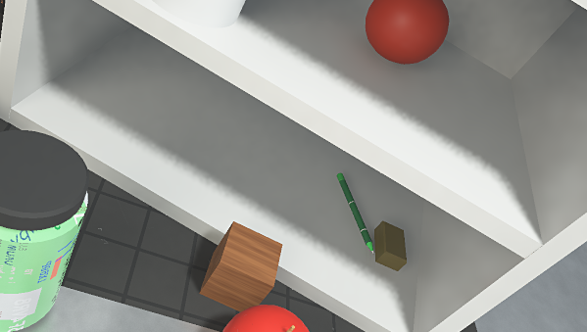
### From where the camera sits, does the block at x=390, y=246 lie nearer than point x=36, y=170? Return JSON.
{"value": false}

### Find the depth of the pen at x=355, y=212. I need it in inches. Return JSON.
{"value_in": 22.4}

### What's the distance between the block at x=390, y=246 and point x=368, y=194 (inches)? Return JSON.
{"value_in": 3.7}

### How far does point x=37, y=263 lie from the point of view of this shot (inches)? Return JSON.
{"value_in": 11.3}

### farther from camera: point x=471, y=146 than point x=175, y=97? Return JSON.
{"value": false}

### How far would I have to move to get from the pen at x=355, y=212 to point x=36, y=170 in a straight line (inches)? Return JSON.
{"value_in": 14.2}

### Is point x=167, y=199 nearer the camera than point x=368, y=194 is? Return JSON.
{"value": true}

